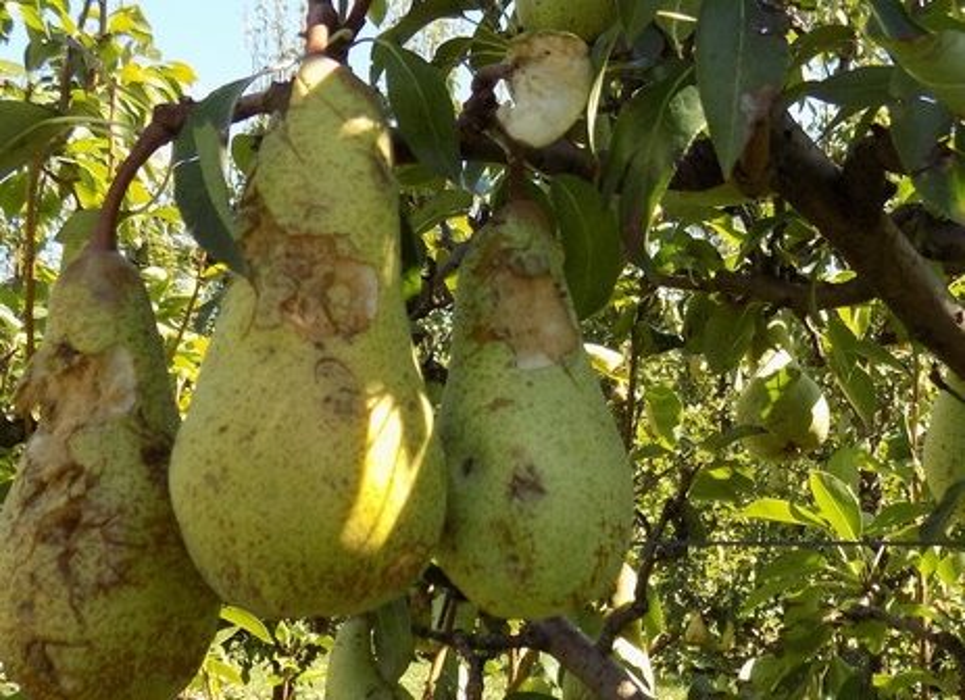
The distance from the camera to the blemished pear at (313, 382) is 478 mm.
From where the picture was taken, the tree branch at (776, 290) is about 823 mm away.
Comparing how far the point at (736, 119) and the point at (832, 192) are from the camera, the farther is the point at (832, 192).
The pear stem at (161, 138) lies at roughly 531 mm from the camera.
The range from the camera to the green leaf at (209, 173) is 490 mm.
